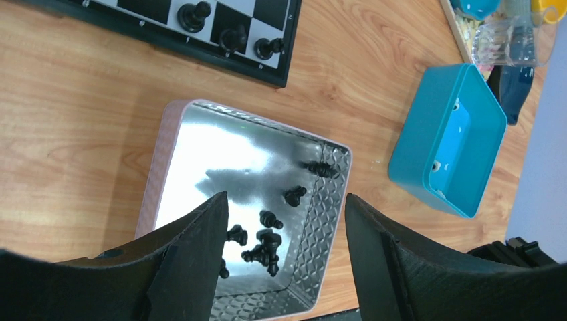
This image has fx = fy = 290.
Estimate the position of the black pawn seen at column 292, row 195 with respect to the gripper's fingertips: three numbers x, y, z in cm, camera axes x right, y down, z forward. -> 0.5, 1.6, 15.0
